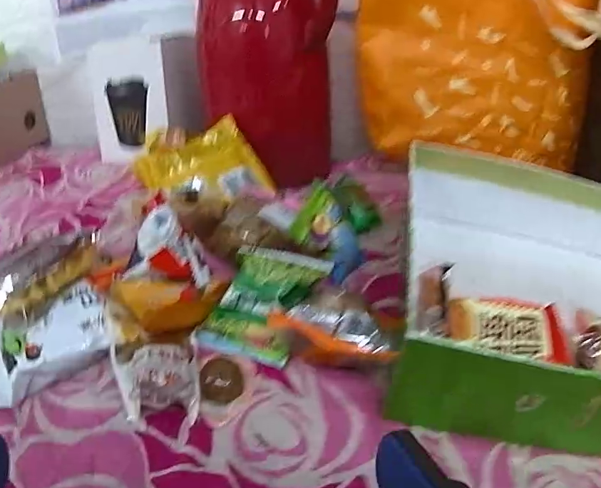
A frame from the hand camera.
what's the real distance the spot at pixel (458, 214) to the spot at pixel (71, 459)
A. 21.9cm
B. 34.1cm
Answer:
B
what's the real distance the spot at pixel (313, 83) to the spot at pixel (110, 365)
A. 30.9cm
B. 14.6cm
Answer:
A
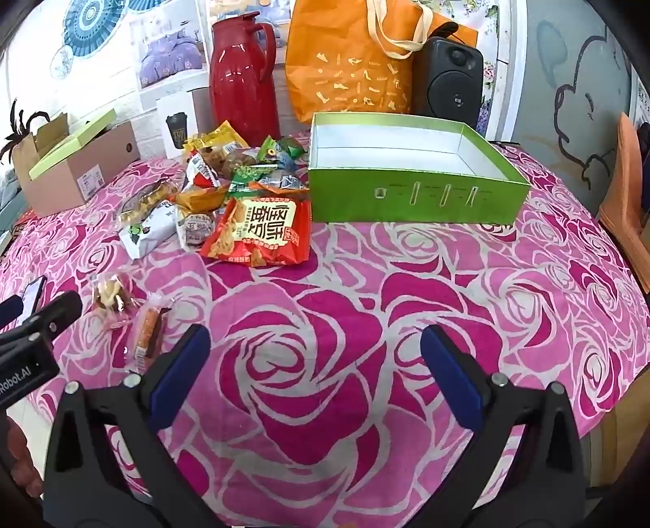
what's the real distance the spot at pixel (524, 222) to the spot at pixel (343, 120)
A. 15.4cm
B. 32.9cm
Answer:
B
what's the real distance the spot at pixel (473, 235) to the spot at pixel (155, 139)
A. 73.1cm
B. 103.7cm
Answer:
A
